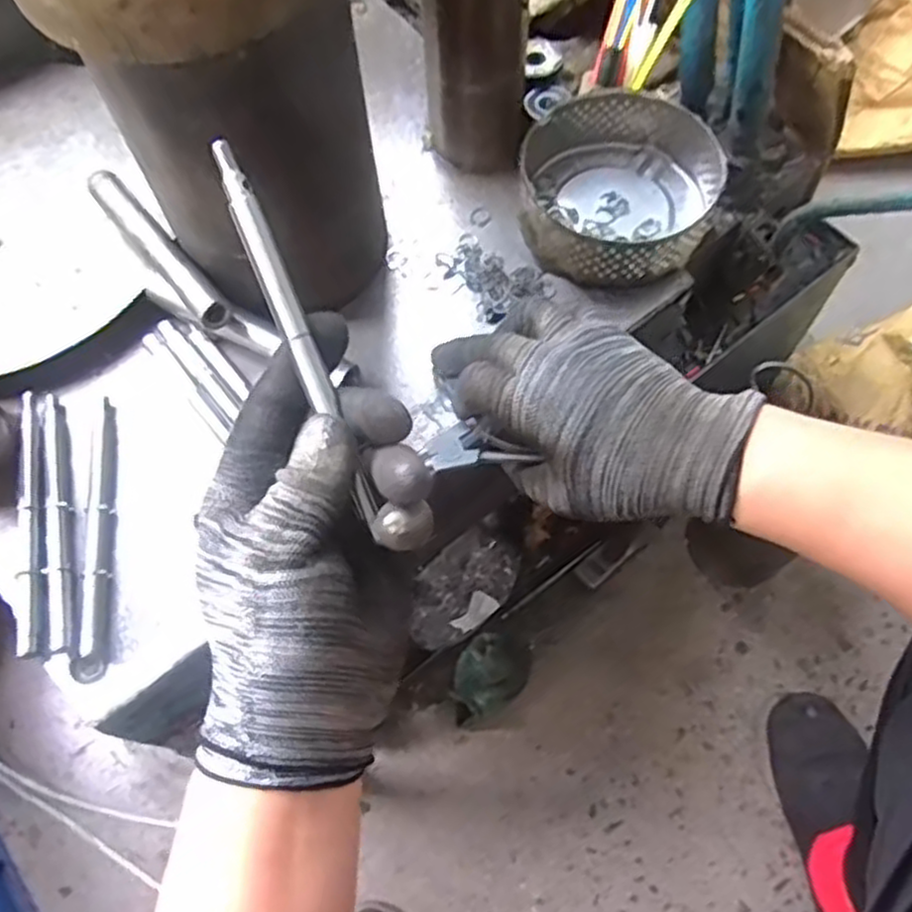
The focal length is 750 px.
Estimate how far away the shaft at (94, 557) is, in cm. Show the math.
Edges: (112, 409), (87, 683)
Actual span ≈ 16.1 cm
Span in pixels = √((112 − 87)² + (683 − 409)²) = 275 px
Distance from the camera = focal length × actual span ÷ span in pixels = 750 × 16.1 ÷ 275 = 43.9 cm
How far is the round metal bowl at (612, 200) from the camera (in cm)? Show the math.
Edges: (519, 180), (727, 180)
Actual span ≈ 13.6 cm
Span in pixels = 727 − 519 = 208 px
Distance from the camera = focal length × actual span ÷ span in pixels = 750 × 13.6 ÷ 208 = 49.0 cm
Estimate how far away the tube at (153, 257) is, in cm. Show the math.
Edges: (91, 174), (222, 325)
Actual span ≈ 12.5 cm
Span in pixels = √((222 − 91)² + (325 − 174)²) = 200 px
Distance from the camera = focal length × actual span ÷ span in pixels = 750 × 12.5 ÷ 200 = 46.9 cm
